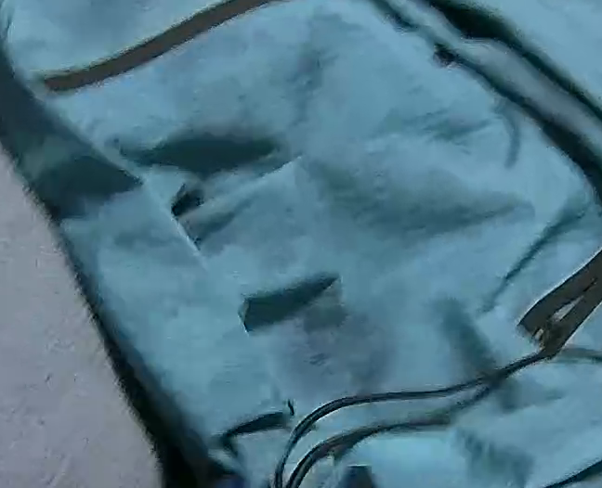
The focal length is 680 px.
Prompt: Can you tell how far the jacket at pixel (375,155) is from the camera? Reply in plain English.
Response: Somewhere near 27.7 centimeters.

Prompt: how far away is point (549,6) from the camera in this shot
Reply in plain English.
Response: The camera is 55.0 centimeters from point (549,6).

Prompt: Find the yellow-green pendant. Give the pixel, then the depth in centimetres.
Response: There isn't a yellow-green pendant in this view.

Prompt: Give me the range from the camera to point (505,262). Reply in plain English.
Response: It's roughly 27.0 centimeters from the lens.

